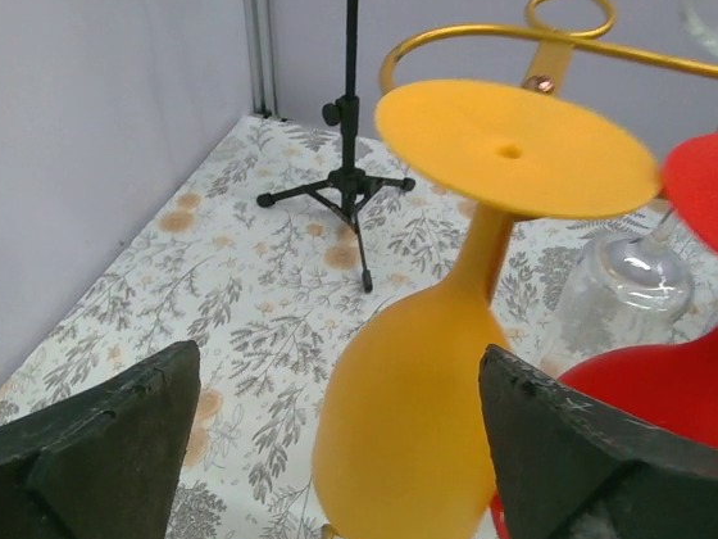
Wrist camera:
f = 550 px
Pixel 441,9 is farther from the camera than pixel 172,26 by 10.1 centimeters.
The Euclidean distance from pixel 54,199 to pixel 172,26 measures 24.8 centimeters.
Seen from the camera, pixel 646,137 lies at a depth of 74.6 centimeters.
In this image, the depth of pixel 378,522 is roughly 20.3 centimeters.
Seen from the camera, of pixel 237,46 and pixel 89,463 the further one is pixel 237,46.
